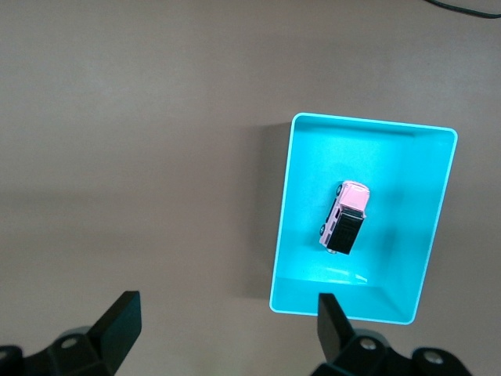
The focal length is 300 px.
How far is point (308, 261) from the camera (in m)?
0.583
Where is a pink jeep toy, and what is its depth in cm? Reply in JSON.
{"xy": [347, 215], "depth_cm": 51.0}
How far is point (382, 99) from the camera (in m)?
0.522
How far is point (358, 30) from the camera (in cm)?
50.2
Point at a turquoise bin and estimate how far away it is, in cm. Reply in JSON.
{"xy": [401, 160], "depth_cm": 54.1}
